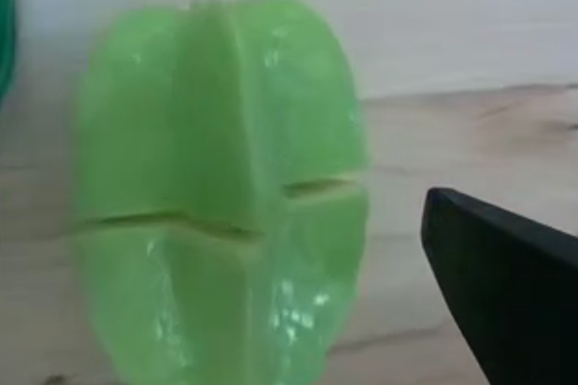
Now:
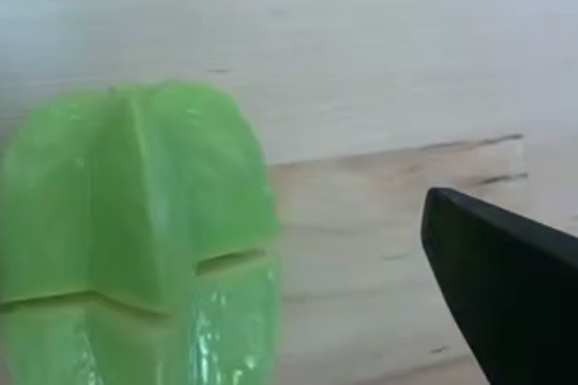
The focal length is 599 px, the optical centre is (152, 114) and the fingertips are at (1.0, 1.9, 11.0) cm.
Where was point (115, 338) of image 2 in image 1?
[196, 262]
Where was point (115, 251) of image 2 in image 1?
[200, 169]
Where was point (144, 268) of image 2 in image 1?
[232, 186]
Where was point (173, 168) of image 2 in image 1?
[263, 84]
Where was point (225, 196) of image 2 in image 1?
[315, 119]
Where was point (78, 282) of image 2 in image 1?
[159, 202]
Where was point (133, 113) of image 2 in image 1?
[227, 19]
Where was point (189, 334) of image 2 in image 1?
[273, 262]
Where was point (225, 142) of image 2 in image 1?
[317, 62]
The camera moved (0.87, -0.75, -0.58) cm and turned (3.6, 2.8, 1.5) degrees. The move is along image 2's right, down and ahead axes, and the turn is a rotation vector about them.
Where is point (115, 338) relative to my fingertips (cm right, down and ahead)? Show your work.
Match in image 1: (196, 262)
Lens distortion: small
Without the rotation = (196, 262) rotated by (-3.6, -2.8, -1.5) degrees = (172, 301)
Disparity in x = 172 - 115 = 57 px
Pixels from centre = 172 - 152 = 20 px
Depth = (focal length × move right - pixels from centre × move ahead) / disparity = (599 × 0.87 - 20 × (-0.58)) / 57 = (521.13 - (-11.6)) / 57 = 532.73 / 57 = 9.3 cm
Right of the camera = (x - centre x) × depth / focal length = (115 - 152) × 9.3 / 599 = -0.6 cm
Down from the camera = (y - centre y) × depth / focal length = (338 - 114) × 9.3 / 599 = 3.5 cm
From the fingertips = (right, down, depth) - fingertips = (-0.6, 3.5, 9.3) - (1.0, 1.9, 11.0) = (-1.6, 1.6, -1.7) cm
Would the fingertips close on that exact spot? yes
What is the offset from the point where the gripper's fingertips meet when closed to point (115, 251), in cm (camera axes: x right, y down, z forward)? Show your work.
Match in image 1: (200, 169)
Lens distortion: small
Without the rotation = (200, 169) rotated by (-3.6, -2.8, -1.5) degrees = (173, 206)
Disparity in x = 173 - 115 = 58 px
Pixels from centre = 173 - 152 = 21 px
Depth = (focal length × move right - pixels from centre × move ahead) / disparity = (599 × 0.87 - 21 × (-0.58)) / 58 = (521.13 - (-12.18)) / 58 = 533.31 / 58 = 9.2 cm
Right of the camera = (x - centre x) × depth / focal length = (115 - 152) × 9.2 / 599 = -0.6 cm
Down from the camera = (y - centre y) × depth / focal length = (251 - 114) × 9.2 / 599 = 2.1 cm
From the fingertips = (right, down, depth) - fingertips = (-0.6, 2.1, 9.2) - (1.0, 1.9, 11.0) = (-1.6, 0.2, -1.8) cm
Would the fingertips close on that exact spot? yes
